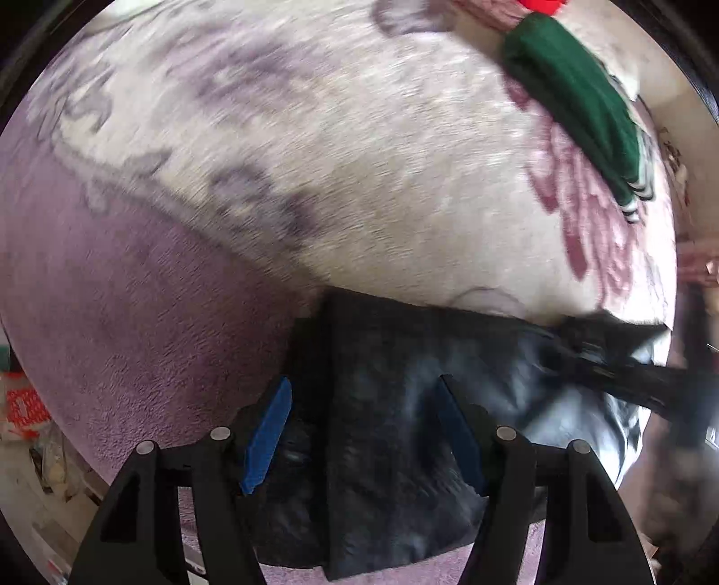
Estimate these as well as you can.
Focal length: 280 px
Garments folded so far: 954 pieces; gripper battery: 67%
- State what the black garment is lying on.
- The black garment is lying on the purple and cream patterned blanket.
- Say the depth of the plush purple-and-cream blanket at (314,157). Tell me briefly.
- Close to 21.9cm.
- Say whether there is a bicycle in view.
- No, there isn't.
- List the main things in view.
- Patterned blanket, black garment, folded green cloth, gripper fingers
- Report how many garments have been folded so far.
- So far, 954 garments have been folded.
